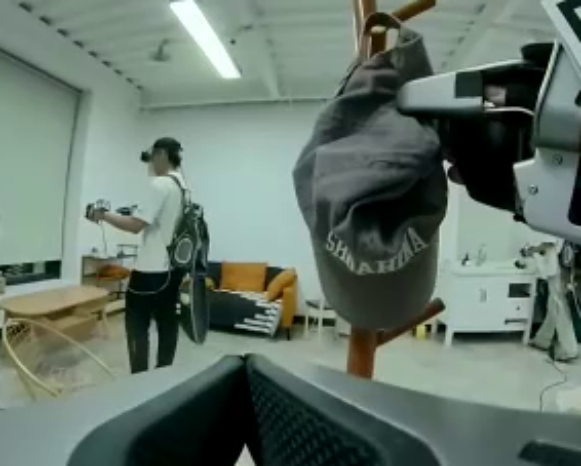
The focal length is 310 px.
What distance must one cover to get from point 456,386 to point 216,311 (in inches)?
109.30

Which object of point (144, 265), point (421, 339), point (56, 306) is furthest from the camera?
point (421, 339)

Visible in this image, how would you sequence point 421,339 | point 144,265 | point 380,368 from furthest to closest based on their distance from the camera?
1. point 421,339
2. point 380,368
3. point 144,265

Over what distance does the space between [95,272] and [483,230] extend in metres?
5.583

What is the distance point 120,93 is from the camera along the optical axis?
3877 millimetres

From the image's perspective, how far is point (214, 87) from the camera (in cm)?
427.8

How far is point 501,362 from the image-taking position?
10.215 feet

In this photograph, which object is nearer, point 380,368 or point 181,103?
point 380,368

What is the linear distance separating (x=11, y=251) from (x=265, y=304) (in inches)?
125.79

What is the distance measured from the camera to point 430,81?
0.228 meters

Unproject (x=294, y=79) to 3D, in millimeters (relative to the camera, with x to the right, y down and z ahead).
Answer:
(97, -2159, 4054)

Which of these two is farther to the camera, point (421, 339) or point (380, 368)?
point (421, 339)

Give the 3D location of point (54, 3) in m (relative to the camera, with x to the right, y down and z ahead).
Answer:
(-2.270, -2.268, 2.032)

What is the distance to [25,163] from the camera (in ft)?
9.248

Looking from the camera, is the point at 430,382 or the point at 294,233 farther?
the point at 294,233

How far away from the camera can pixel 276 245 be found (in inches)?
175.59

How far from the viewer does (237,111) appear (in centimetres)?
442.3

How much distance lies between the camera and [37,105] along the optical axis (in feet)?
9.162

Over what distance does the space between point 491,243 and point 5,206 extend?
6.359 meters

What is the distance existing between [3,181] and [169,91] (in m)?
2.818

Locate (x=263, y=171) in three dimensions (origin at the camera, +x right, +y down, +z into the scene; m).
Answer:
(-0.379, -0.898, 4.428)

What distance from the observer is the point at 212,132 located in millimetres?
4469

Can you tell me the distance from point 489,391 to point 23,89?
18.915ft
